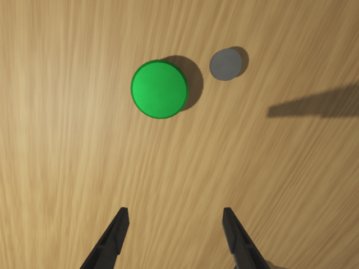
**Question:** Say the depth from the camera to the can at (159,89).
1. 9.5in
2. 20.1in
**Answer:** 1

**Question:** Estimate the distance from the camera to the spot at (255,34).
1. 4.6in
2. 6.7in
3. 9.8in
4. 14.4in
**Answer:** 3

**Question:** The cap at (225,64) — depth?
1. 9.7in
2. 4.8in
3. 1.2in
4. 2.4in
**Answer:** 1

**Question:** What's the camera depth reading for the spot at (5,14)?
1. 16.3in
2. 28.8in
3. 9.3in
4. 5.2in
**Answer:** 3

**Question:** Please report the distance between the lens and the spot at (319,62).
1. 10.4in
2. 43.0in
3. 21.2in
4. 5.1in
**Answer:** 1

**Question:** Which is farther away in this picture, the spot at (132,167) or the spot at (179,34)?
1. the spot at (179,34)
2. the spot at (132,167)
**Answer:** 2

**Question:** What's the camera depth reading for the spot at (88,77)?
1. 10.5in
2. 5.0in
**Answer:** 1

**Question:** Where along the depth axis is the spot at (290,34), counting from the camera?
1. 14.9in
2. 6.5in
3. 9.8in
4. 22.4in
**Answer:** 3

